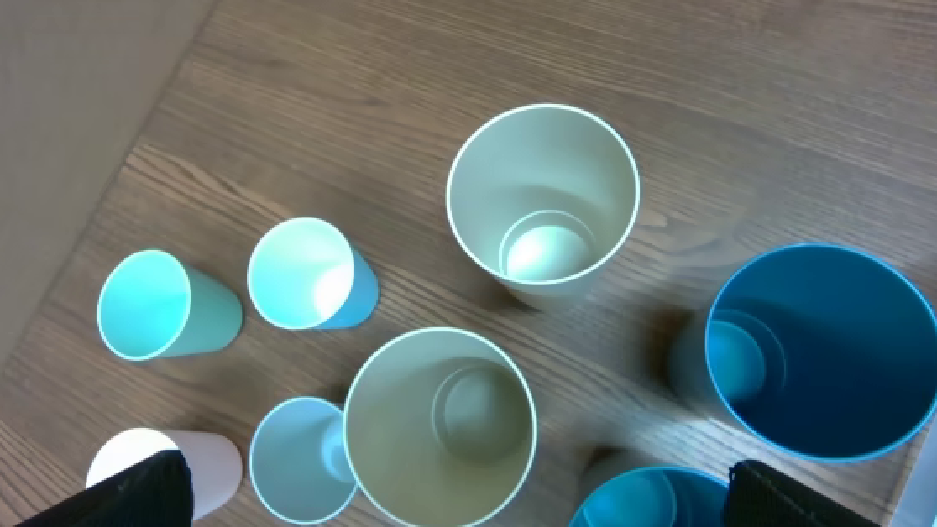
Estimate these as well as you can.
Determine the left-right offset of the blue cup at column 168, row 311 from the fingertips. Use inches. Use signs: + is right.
-9.6

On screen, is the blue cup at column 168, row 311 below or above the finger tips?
above

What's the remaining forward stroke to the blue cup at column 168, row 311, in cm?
31.9

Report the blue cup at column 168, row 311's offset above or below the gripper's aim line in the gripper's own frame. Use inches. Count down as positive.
5.6

